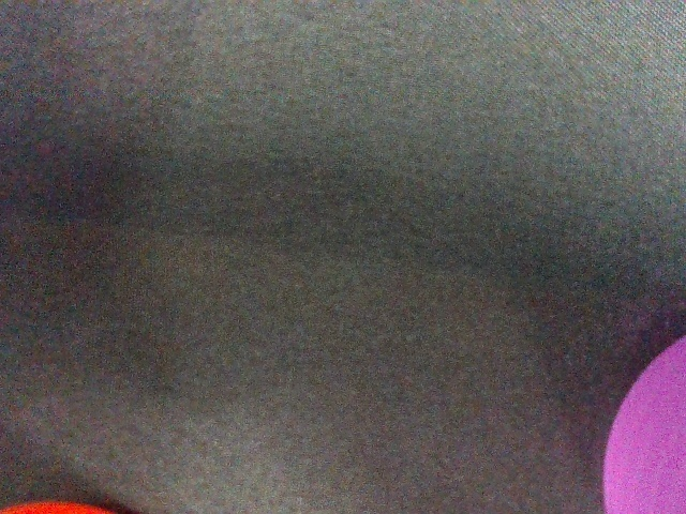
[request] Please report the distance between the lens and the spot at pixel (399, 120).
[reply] 11.5 centimetres
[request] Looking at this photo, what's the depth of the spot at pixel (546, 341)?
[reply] 11.5 centimetres
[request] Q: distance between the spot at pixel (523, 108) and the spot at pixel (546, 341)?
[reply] 4.1 centimetres
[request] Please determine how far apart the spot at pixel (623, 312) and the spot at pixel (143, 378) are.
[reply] 8.5 centimetres
